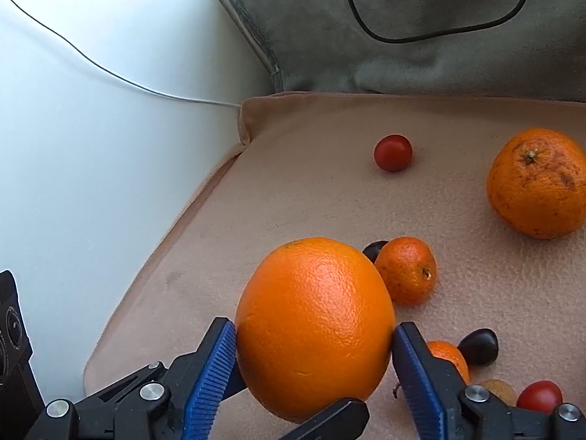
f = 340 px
Side to side, the width of the cherry tomato at pixel (393, 151) is about 3.3cm.
Looking through the camera, the large mandarin at pixel (541, 181) is about 15.0cm away.
From the large mandarin at pixel (541, 181) to the cherry tomato at pixel (393, 151) it is 13.4cm.
The small mandarin at pixel (405, 270) has a depth from the camera of 18.2cm.
Relative to the camera, the cherry tomato at pixel (393, 151) sits at a depth of 26.4cm.
